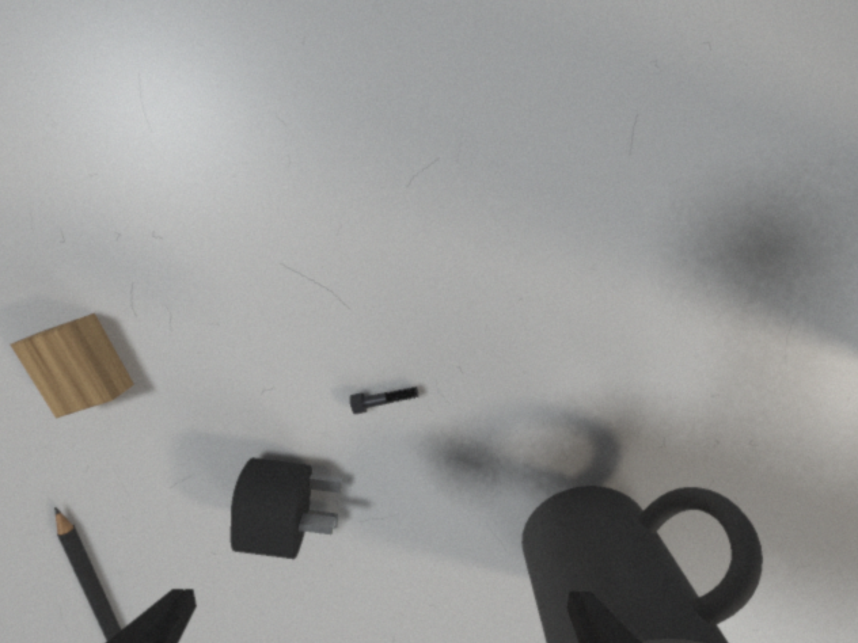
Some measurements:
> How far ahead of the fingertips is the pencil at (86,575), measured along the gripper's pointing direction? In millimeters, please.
115 mm.
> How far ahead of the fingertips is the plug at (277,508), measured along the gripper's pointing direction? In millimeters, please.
87 mm.
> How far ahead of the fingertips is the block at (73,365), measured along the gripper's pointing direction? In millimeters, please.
101 mm.
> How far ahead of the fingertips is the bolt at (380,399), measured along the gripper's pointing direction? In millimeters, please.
112 mm.
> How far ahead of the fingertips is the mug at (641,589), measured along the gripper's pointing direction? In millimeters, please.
51 mm.
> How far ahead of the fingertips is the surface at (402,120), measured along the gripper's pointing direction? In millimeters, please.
119 mm.
